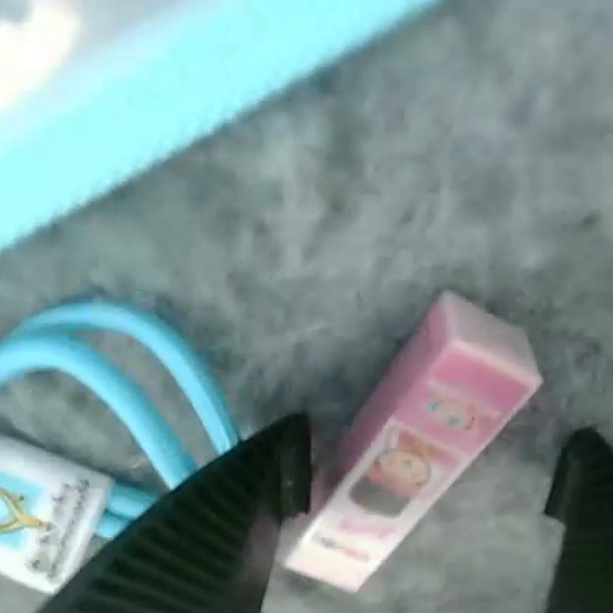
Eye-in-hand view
How wide is the pink block at (428,421) where the fingers would close on it? (Unit: inches) 0.8 inches.
Where along the depth axis is the pink block at (428,421), counting from the camera? (Unit: inches) 4.0 inches.
Let me know the depth of the blue strap at (105,378). (Unit: inches) 4.4 inches.
